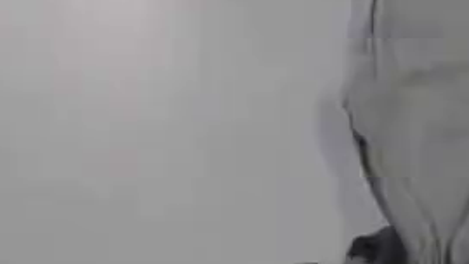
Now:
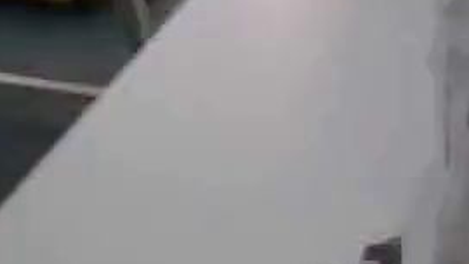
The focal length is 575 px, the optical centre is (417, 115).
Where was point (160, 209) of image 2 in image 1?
out of view
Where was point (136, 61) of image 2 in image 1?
out of view
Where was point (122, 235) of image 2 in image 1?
out of view
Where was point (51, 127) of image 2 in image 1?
out of view
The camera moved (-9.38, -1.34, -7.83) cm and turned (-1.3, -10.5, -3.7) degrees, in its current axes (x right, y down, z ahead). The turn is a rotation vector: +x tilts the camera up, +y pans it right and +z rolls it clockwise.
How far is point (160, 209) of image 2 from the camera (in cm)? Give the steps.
In image 1: out of view, so can't triangulate
Depth: about 28.5 cm
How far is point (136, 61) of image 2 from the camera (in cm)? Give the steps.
In image 1: out of view, so can't triangulate
Depth: about 37.7 cm
